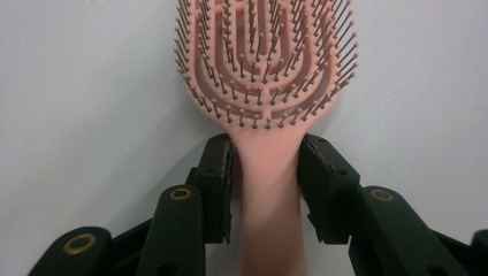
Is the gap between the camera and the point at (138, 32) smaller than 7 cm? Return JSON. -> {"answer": false}
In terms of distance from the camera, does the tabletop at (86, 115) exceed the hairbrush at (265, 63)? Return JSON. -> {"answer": true}
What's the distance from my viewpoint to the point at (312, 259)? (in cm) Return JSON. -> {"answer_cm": 10.5}
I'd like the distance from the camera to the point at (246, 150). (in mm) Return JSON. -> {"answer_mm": 87}
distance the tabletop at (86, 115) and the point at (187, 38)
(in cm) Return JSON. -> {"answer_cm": 6.4}
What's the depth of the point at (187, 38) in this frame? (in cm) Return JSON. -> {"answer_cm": 9.6}
